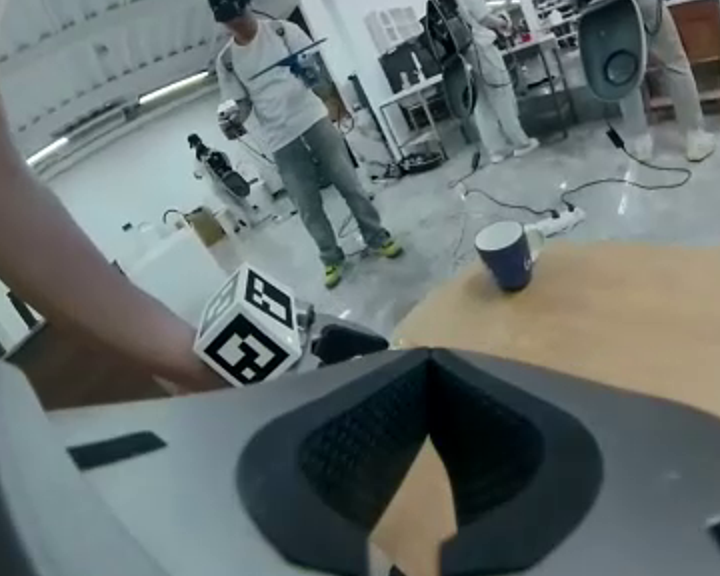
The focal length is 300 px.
(1) Find the depth of the spot at <359, 119>. No need to be exact.
Solution: approximately 3.5 metres
(2) Between the spot at <433, 153> and the spot at <573, 155>, which is at greater depth?
Solution: the spot at <433, 153>
(3) Would the spot at <499, 345> be farther from the viewpoint than the spot at <627, 225>? (yes/no)
Solution: no
(4) What's farther from the viewpoint: the spot at <447, 179> or the spot at <685, 323>?
Solution: the spot at <447, 179>
(5) How far apart are the spot at <573, 155> and the spot at <359, 119> in real space, point to point? No need to be exact.
Solution: approximately 2.8 metres
(6) What's the length of the vector from the spot at <499, 345> to the spot at <447, 179>? No need to be exact.
Solution: approximately 2.3 metres
